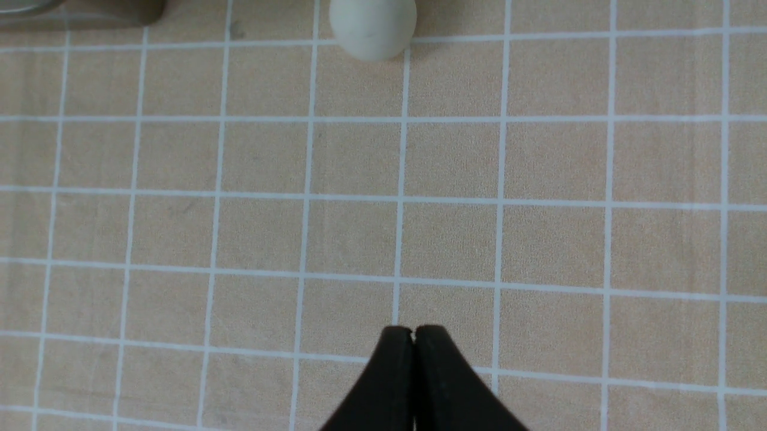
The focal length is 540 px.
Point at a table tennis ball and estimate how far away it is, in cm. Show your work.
Position in the image: (371, 23)
Opposite edges: (332, 30), (414, 30)
Apparent size = 414 - 332 = 82 px
Physical size ≈ 3.7 cm
Distance from the camera = focal length · physical size / apparent size = 540 · 3.7 / 82 = 24.4 cm
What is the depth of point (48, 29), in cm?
29.9
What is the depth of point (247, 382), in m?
0.273
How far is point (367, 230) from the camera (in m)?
0.267
